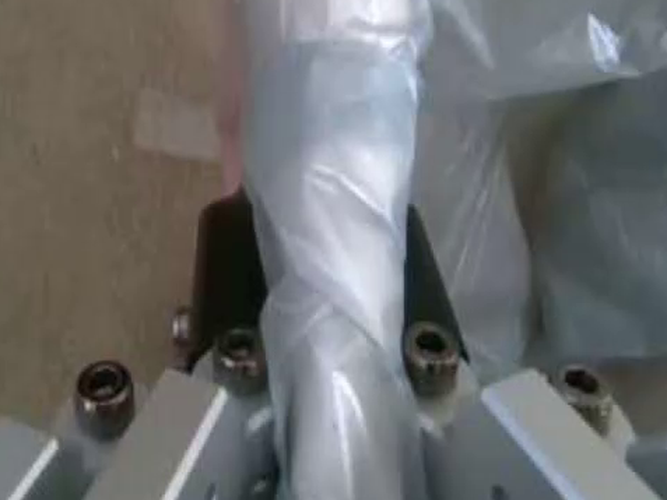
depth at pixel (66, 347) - 0.27 m.
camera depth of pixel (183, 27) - 0.32 m.
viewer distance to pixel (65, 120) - 0.28 m.
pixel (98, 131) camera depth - 0.29 m.
